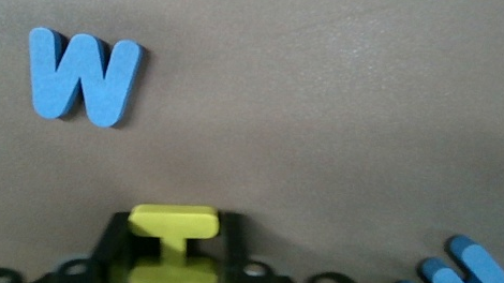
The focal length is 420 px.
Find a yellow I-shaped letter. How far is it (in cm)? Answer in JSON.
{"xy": [175, 224], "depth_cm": 14.6}
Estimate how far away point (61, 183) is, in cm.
15.4
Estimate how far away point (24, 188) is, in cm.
15.4
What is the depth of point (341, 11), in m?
0.146
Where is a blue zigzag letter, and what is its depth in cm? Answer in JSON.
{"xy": [56, 77], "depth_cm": 14.4}
